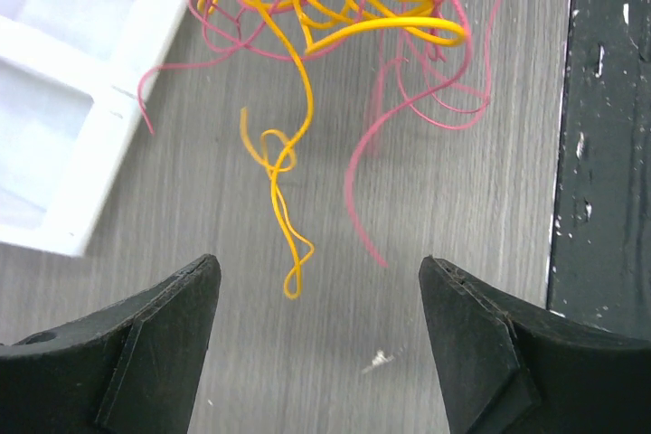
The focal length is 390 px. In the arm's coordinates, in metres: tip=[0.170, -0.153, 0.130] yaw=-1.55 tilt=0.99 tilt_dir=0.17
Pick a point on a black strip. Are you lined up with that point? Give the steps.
Black strip: pixel (606, 293)
Going straight down, the gripper lands at: (366, 261)
Error right in the image ≈ 0.147 m
Error up in the image ≈ -0.019 m
Image right, in the arm's axes = (cos(yaw), sin(yaw)) = (cos(-1.55), sin(-1.55)) = (0.021, -1.000)
Image up, in the arm's axes = (-sin(yaw), cos(yaw)) = (1.000, 0.021)
Move = error right × image right + error up × image up = 0.147 × (0.021, -1.000) + (-0.019) × (1.000, 0.021) = (-0.016, -0.147) m
Goal = tip + move = (0.170, -0.153) + (-0.016, -0.147) = (0.154, -0.300) m
Distance to move = √((-0.016)² + (-0.147)²) = 0.148 m
Lined up (within 0.02 m)? 0.148 ≥ 0.02, so no
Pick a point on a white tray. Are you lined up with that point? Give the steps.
White tray: pixel (52, 58)
Going straight down, the gripper lands at: (366, 261)
Error right in the image ≈ -0.183 m
Error up in the image ≈ 0.126 m
Image right, in the arm's axes = (cos(yaw), sin(yaw)) = (cos(-1.55), sin(-1.55)) = (0.021, -1.000)
Image up, in the arm's axes = (-sin(yaw), cos(yaw)) = (1.000, 0.021)
Move = error right × image right + error up × image up = -0.183 × (0.021, -1.000) + 0.126 × (1.000, 0.021) = (0.122, 0.186) m
Goal = tip + move = (0.170, -0.153) + (0.122, 0.186) = (0.292, 0.033) m
Distance to move = √(0.122² + 0.186²) = 0.222 m
Lined up (within 0.02 m)? 0.222 ≥ 0.02, so no
